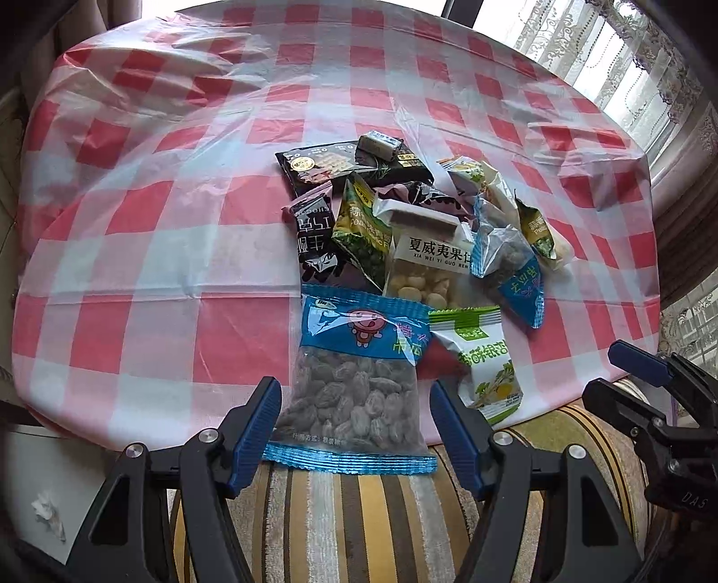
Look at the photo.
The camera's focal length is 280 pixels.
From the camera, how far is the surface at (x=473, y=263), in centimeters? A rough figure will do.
17 cm.
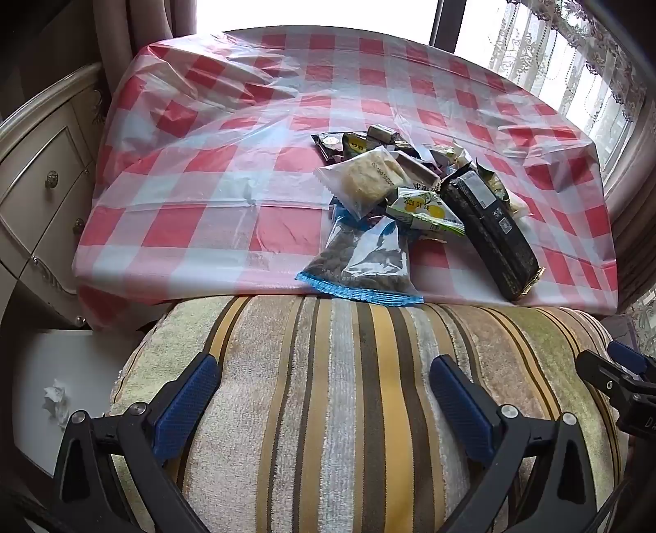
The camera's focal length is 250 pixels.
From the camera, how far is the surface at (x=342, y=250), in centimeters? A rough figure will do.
18 cm.
